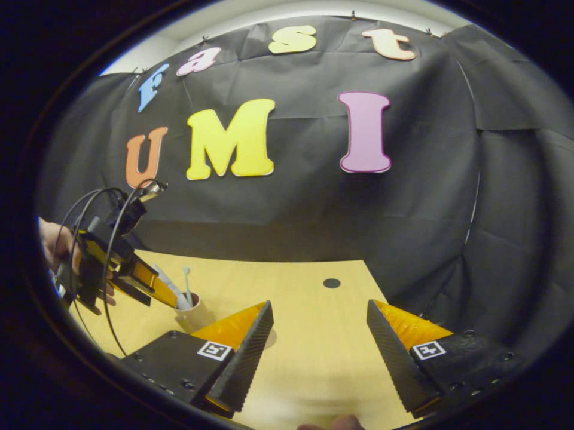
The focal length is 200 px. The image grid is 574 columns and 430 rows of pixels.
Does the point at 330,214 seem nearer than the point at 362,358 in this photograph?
No

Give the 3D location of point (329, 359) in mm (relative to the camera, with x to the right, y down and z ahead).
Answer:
(65, 325, 272)

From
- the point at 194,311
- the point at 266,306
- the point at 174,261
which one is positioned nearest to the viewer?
the point at 266,306

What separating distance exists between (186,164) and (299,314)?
2.226 ft

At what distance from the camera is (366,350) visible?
279 millimetres

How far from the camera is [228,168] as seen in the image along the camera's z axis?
0.631m

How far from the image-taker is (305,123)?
0.551 m

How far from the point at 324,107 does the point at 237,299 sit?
0.703m

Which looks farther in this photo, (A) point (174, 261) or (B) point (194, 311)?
(A) point (174, 261)

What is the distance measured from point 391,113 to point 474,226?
53.7 cm

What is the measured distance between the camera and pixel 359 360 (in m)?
0.256

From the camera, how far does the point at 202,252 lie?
2.300ft

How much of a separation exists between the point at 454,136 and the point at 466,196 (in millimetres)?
248

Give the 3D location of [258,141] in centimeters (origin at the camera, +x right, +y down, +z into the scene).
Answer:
(-10.4, -27.3, 59.4)

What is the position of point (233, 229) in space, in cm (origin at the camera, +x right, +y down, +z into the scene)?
(-19.1, 5.5, 66.4)

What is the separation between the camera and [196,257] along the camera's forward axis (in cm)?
70.8

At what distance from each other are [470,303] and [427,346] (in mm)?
743

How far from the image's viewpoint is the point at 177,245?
0.700 m

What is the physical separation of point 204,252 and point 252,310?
0.656 metres

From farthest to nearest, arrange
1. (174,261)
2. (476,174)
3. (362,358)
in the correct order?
1. (174,261)
2. (476,174)
3. (362,358)

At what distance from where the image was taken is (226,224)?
2.174 ft

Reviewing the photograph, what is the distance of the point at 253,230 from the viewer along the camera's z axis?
0.661m
